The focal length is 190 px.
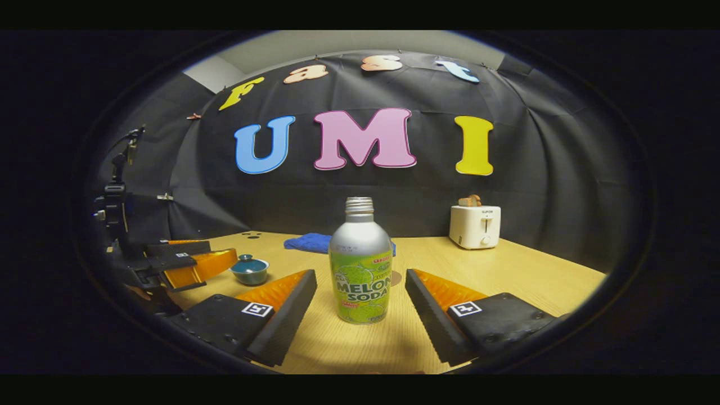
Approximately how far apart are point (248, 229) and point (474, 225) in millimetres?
879

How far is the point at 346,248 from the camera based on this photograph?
0.167 metres

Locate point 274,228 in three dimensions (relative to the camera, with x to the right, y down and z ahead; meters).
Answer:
(-0.362, 0.099, 0.685)

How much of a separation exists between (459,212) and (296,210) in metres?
0.596

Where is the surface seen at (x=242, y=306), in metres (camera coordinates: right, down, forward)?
(-0.069, 0.066, 0.071)

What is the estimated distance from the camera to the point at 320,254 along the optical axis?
1.541 feet

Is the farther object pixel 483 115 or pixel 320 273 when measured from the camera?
pixel 483 115

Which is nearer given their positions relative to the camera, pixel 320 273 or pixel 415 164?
pixel 320 273

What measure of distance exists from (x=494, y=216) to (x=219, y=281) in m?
0.713

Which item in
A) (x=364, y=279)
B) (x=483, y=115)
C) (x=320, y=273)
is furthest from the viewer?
(x=483, y=115)

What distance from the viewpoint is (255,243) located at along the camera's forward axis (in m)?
0.536

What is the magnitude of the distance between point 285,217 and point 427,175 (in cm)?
58.1

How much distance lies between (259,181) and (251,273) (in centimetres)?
54.3

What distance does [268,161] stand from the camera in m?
0.647

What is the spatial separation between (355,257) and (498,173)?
741 mm

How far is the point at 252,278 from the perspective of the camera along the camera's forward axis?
0.251 m

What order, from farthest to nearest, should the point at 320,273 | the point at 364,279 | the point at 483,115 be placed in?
the point at 483,115 → the point at 320,273 → the point at 364,279

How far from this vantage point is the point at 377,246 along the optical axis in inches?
6.62

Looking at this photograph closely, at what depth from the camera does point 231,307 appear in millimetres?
67

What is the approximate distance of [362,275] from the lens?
0.543 ft

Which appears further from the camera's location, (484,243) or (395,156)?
(395,156)

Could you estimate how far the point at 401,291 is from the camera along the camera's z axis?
26.2cm

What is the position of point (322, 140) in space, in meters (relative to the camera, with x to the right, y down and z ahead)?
(-0.150, -0.292, 0.632)
